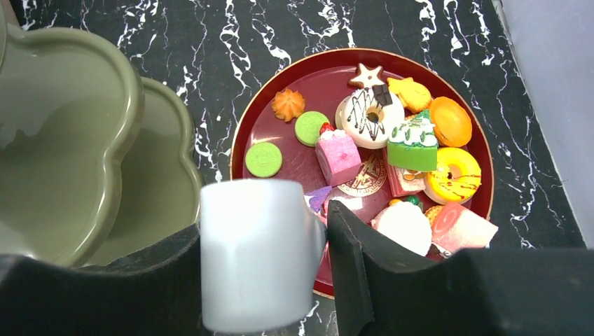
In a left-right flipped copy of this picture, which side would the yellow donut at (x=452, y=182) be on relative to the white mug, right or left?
Left.
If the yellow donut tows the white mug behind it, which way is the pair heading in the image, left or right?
Right.
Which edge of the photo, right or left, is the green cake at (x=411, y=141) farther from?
Left.
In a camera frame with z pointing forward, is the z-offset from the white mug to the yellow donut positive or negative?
Positive.
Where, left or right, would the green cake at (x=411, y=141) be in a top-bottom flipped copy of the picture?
Right.
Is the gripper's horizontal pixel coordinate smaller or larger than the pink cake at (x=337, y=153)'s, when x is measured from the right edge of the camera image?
Larger.
